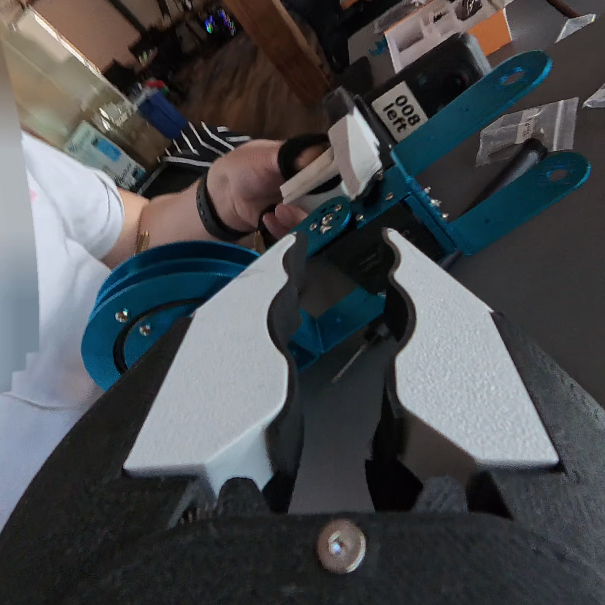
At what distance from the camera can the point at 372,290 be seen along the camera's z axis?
0.197 m

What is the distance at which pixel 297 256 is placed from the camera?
4.95 inches

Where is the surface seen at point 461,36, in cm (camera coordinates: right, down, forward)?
(10.3, -17.1, 23.0)

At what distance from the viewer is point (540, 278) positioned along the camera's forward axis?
0.633 ft

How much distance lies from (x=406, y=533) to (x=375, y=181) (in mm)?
141

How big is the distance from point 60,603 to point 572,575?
6.2 cm

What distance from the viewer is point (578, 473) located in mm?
60

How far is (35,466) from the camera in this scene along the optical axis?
0.251 m

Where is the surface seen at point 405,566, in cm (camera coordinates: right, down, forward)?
(1.3, 3.2, 5.0)

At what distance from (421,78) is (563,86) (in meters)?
0.100

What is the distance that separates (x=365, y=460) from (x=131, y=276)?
15.0 centimetres

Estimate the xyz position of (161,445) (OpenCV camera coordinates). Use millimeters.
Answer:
(-22, 23, 72)

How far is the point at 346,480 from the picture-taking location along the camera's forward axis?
211 mm

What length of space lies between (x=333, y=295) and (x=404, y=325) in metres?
0.190

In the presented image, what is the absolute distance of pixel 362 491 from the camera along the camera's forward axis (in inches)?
7.98

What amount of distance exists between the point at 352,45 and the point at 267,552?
1799 mm

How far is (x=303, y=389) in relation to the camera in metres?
0.262

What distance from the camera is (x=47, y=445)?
0.256 m
